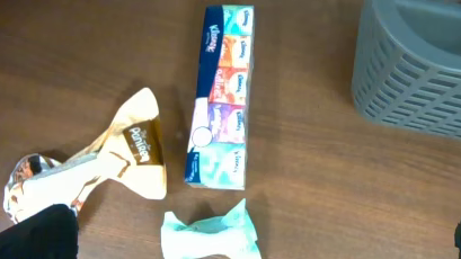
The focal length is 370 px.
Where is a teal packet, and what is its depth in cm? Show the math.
Location: (220, 235)
Edges: (161, 248), (254, 232)
Apparent span = sqrt((254 - 161)**2 + (248 - 232)**2) = 94 px
Real span ~ 11.4 cm
Depth = focal length * real span / apparent span = 370 * 11.4 / 94 = 44.9 cm
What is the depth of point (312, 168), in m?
0.524
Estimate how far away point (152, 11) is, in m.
0.604
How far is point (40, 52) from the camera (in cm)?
56.1
